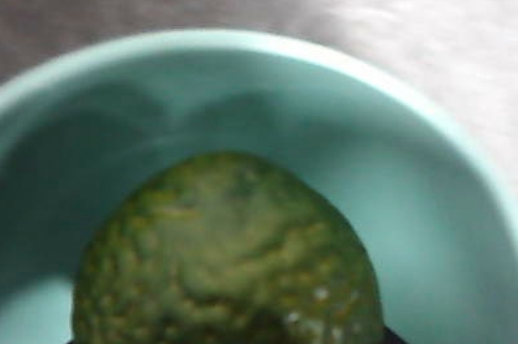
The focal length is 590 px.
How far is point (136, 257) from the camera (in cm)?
8.2
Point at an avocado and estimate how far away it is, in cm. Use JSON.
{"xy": [227, 313], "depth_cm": 7.7}
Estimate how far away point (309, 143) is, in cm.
13.3
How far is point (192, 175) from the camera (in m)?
0.086
